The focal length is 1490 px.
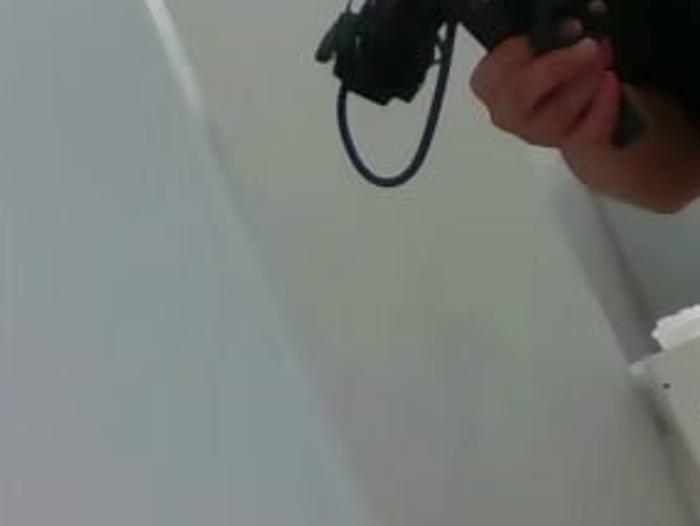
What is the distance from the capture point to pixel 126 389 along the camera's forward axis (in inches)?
29.36

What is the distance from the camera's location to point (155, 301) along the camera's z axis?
0.757 m

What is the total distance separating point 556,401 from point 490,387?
0.085m

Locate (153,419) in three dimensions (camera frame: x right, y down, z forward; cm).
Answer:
(-9.8, 7.8, 74.3)

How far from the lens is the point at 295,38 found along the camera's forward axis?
6.663 ft

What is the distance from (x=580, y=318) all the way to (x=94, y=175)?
125.3 centimetres

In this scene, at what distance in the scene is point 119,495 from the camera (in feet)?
2.408

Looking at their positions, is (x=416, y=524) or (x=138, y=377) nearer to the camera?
(x=138, y=377)

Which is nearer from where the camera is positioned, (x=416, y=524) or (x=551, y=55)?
(x=551, y=55)

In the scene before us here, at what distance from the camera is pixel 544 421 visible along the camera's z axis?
1.897 meters

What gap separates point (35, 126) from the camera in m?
0.773

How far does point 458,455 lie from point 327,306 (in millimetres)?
247

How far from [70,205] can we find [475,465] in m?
1.178

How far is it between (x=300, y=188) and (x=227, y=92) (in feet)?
0.561

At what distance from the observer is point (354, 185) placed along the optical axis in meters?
1.968

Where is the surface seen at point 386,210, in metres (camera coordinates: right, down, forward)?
(0.048, -0.069, 1.959)

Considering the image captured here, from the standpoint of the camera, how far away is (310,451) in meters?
0.746

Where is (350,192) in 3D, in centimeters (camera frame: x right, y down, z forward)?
(0.0, -9.2, 196.4)

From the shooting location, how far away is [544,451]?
6.191 ft

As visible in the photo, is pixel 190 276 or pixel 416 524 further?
pixel 416 524

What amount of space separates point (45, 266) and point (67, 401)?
7.0 cm
